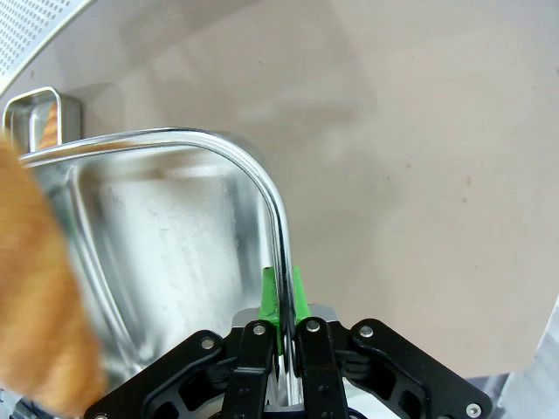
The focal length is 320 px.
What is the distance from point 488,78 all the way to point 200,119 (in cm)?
33.9

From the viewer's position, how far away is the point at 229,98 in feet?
1.064

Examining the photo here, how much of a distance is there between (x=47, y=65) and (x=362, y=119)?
43.5 cm

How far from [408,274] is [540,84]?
0.307 m

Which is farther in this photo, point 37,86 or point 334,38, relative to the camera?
point 37,86

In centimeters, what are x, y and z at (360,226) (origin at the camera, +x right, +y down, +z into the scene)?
(8.9, 1.2, 34.4)

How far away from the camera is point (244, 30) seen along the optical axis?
305 mm

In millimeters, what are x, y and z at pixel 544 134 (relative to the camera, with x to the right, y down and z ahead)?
(340, -104, 295)

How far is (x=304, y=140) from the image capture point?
329 mm

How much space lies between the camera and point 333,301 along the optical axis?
0.368 meters

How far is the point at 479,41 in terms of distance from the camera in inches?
11.05

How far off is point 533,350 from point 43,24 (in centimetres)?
92.1

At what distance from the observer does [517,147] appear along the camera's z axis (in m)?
0.304

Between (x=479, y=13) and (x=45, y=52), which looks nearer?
(x=479, y=13)

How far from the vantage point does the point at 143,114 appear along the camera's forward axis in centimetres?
33.6

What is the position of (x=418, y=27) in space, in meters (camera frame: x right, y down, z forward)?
(0.155, -0.210, 0.287)

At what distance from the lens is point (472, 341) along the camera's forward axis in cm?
36.5

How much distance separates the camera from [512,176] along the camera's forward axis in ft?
1.027

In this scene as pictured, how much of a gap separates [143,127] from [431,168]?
0.331 metres

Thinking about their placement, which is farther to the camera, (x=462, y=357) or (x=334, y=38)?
(x=462, y=357)

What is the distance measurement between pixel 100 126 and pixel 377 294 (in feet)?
1.310
